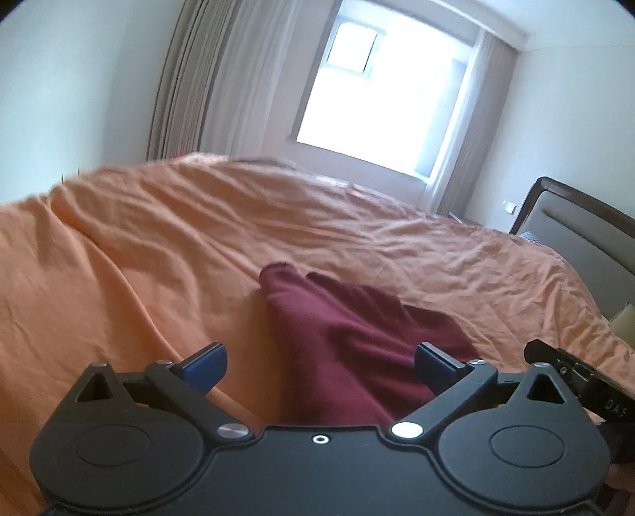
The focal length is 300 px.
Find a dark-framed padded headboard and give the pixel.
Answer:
(587,234)

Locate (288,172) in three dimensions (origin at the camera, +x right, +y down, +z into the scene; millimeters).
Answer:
(-76, -222, 749)

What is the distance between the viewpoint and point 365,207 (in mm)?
820

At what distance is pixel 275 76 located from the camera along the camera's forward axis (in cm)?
225.0

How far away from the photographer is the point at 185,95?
224.4 centimetres

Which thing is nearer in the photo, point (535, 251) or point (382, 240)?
point (382, 240)

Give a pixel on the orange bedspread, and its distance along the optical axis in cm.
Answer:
(158,258), 34.5 cm

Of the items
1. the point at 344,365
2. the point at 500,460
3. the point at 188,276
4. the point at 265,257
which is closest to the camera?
the point at 500,460

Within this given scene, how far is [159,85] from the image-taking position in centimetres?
211.6

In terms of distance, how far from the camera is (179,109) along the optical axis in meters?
2.294

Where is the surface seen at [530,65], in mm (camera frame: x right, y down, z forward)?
(2005, -1877, 1801)

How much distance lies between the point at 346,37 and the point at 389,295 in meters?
3.527

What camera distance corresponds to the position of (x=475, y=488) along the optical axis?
3.5cm

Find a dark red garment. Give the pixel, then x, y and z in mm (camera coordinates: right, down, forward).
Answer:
(349,338), at (29, 74, 264)

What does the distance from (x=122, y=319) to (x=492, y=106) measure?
3224 mm

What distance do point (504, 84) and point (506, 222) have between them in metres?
1.506

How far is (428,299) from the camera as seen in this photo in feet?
1.604

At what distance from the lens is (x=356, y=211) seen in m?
0.764

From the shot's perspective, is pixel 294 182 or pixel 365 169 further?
pixel 365 169

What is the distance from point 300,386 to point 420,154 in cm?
349.0
